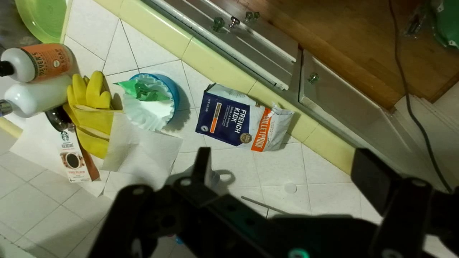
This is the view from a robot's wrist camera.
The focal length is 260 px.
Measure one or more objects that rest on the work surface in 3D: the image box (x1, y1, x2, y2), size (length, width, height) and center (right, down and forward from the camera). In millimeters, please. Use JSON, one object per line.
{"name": "blue bowl", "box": [130, 73, 180, 115], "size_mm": [111, 43, 42], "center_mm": [-139, -93, 570]}

